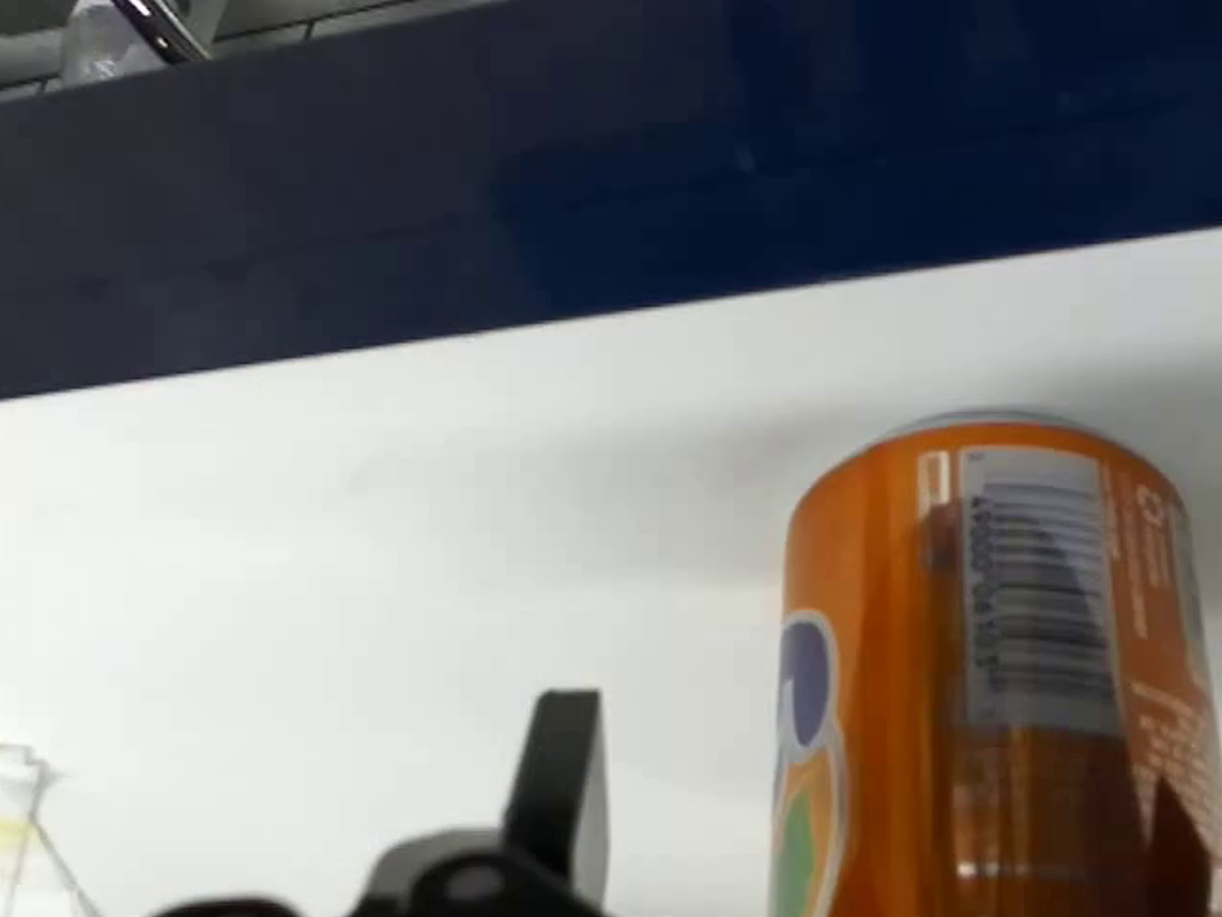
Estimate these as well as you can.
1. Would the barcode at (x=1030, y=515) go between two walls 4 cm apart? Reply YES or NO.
YES
